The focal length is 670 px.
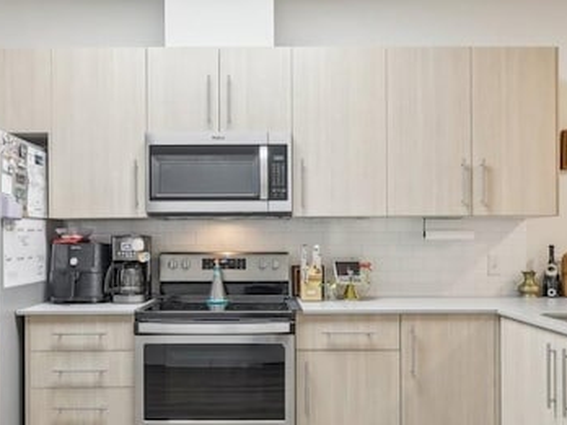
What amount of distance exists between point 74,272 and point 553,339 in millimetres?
2212

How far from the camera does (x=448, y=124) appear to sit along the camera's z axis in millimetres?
3404

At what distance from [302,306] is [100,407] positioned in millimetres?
1044

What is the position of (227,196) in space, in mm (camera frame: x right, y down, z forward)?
(-280, -79, 3331)

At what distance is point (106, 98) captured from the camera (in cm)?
337

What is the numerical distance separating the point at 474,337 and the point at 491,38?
174cm

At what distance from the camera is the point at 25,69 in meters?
3.37

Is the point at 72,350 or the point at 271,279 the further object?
the point at 271,279

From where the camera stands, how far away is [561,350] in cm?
243

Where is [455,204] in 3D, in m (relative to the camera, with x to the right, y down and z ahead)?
(0.86, -0.04, 3.40)

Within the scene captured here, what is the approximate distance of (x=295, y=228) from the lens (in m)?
3.72

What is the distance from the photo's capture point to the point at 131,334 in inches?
119

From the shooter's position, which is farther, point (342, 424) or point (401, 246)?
point (401, 246)

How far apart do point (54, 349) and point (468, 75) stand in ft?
7.87

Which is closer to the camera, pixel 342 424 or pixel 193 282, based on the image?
pixel 342 424

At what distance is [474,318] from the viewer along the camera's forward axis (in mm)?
3101

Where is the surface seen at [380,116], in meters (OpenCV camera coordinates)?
(0.48, -0.48, 3.40)

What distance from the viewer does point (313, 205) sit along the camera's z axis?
11.1 feet

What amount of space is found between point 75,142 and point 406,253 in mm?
1867

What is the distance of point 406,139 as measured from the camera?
11.2ft

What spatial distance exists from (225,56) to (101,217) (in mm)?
1024
